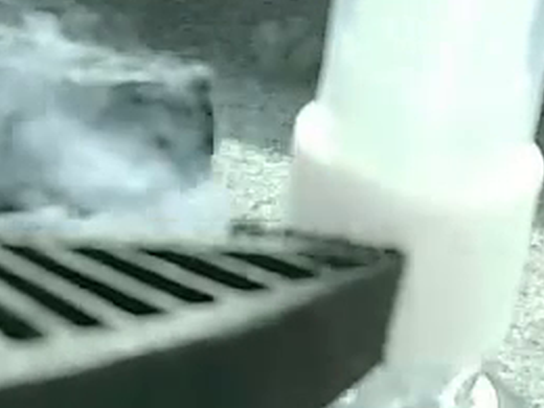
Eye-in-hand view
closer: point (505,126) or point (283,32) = point (505,126)
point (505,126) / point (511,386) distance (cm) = 22
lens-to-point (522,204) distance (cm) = 8
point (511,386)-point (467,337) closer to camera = point (467,337)
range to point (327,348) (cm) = 7
